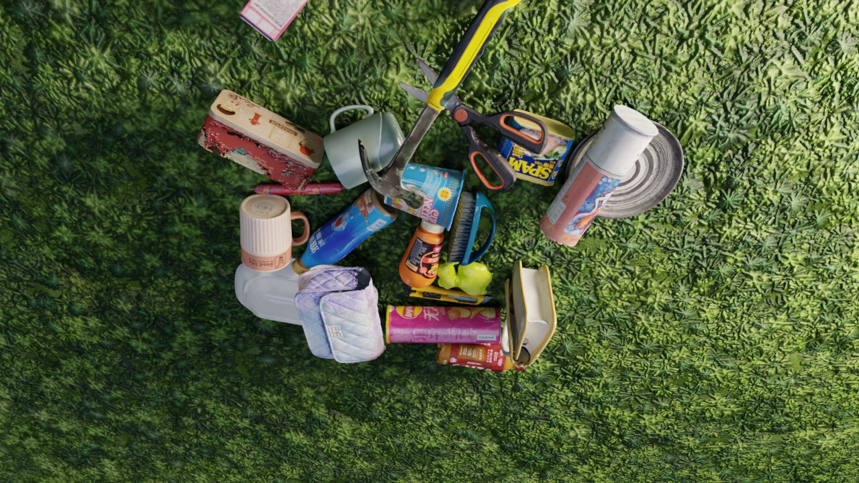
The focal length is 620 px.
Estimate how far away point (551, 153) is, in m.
0.885
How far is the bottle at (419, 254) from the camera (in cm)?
103.6
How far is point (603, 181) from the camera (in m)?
0.874
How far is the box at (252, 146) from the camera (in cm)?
90.4
